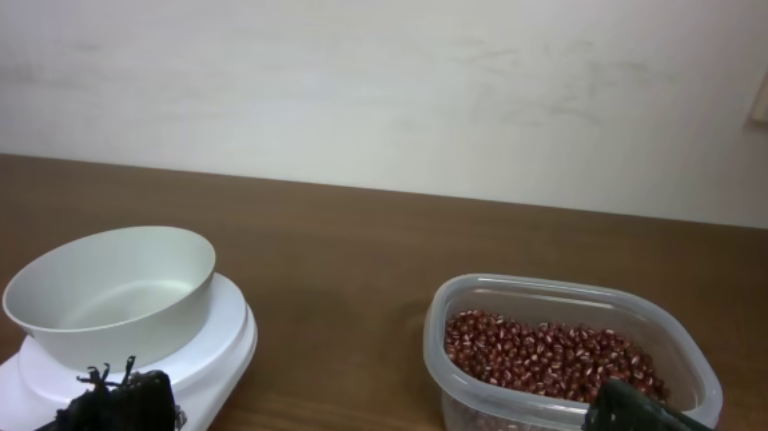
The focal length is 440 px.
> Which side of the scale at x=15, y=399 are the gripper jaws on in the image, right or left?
right
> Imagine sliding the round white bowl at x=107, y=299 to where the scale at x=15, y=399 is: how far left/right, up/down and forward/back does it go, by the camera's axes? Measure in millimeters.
left 21 millimeters; down 54 millimeters; back 55 millimeters
